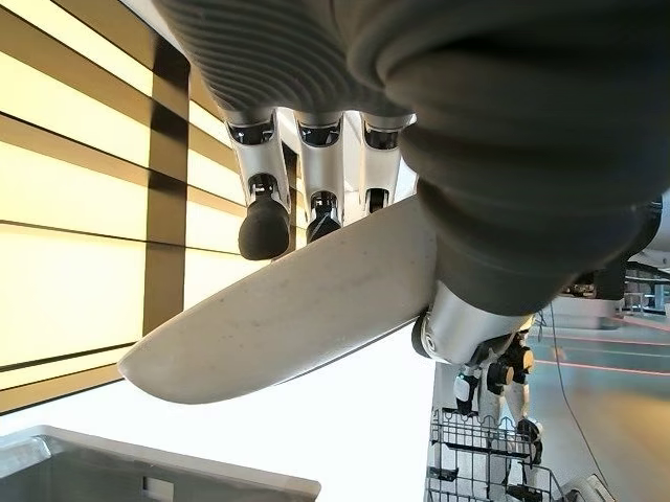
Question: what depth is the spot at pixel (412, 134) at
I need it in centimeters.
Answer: I'd say 6.9 cm.

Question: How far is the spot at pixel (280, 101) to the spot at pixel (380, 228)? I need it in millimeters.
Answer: About 49 mm apart.

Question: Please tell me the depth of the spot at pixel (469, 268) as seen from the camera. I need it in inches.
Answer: Looks like 3.3 in.

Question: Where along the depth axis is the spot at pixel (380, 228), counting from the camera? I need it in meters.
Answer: I'd estimate 0.104 m.

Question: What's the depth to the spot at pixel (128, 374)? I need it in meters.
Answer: The camera is 0.110 m from the spot at pixel (128, 374).

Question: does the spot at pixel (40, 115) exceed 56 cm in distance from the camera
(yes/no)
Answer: yes

